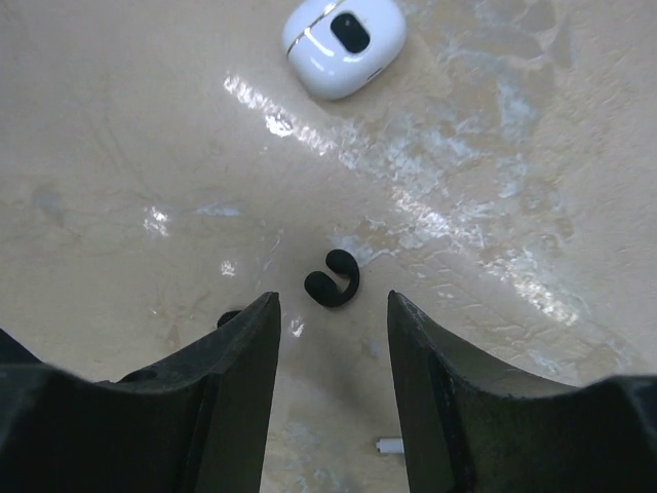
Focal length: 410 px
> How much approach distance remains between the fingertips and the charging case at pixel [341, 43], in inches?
3.8 inches
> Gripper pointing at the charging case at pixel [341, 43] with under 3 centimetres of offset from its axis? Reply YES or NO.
NO
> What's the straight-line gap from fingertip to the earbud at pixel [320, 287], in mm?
38 millimetres
